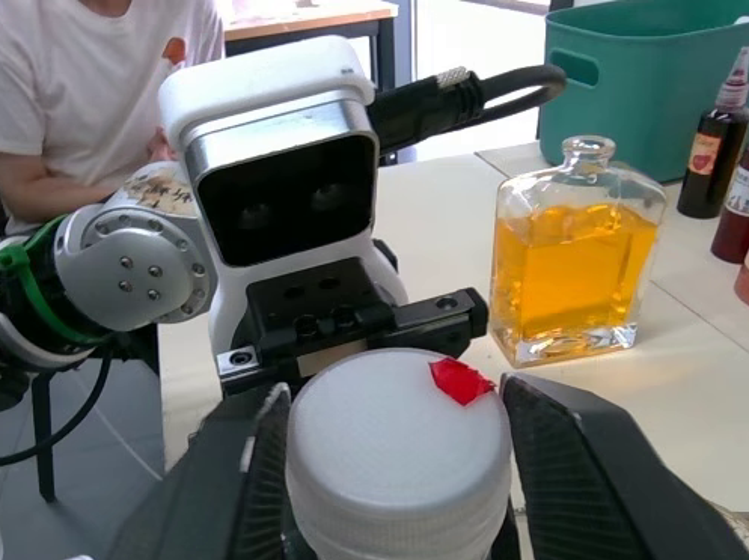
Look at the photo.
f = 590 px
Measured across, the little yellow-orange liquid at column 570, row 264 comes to 9.0 centimeters.
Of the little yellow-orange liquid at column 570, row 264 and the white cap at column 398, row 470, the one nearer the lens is the white cap.
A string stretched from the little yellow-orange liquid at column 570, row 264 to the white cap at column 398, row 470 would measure 30.9 centimeters.
